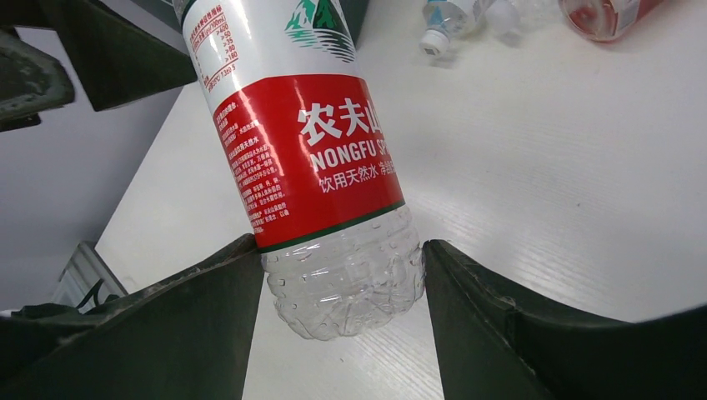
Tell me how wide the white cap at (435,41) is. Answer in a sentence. The real-world width of the white cap at (435,41) is close to 1.1 in.
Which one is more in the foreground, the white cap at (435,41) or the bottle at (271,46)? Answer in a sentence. Between the white cap at (435,41) and the bottle at (271,46), the one more in the foreground is the bottle.
